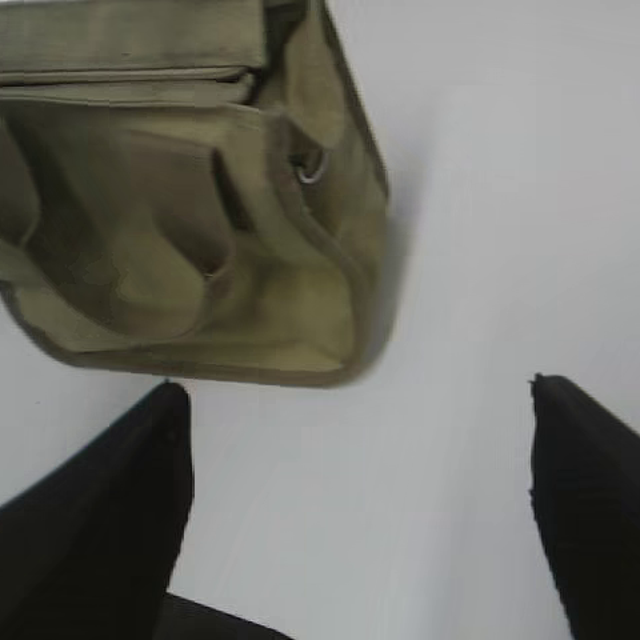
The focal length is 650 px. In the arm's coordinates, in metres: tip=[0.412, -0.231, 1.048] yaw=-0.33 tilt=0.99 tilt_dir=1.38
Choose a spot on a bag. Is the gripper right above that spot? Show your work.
Bag: at (180, 200)
Spot straight below the gripper: (463, 603)
Offset right in the picture: about -0.108 m
Offset up in the picture: about 0.164 m
Picture right, in the arm's axes = (cos(yaw), sin(yaw)) = (cos(-0.33), sin(-0.33)) = (0.946, -0.324)
Picture up, in the arm's axes = (-sin(yaw), cos(yaw)) = (0.324, 0.946)
Move = offset right * picture right + offset up * picture up = -0.108 * (0.946, -0.324) + 0.164 * (0.324, 0.946) = (-0.049, 0.190) m
New position = tip + move = (0.412, -0.231) + (-0.049, 0.190) = (0.363, -0.041) m
Distance to move = sqrt((-0.049)^2 + 0.190^2) = 0.196 m
Lined up (within 0.02 m)? 0.196 >= 0.02, so no
